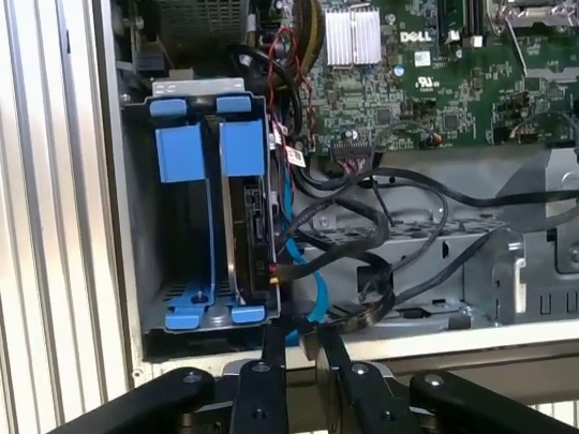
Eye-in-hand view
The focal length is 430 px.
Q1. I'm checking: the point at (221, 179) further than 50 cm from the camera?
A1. No

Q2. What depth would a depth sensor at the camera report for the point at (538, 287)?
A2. 29.6 cm

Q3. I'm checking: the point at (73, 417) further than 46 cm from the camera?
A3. No

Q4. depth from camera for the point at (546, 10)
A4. 36.2 cm

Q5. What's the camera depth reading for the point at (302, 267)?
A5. 20.3 cm

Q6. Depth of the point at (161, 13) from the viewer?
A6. 23.7 cm

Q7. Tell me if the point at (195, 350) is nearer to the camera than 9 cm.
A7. No

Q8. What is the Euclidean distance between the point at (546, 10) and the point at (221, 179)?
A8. 33.1 cm

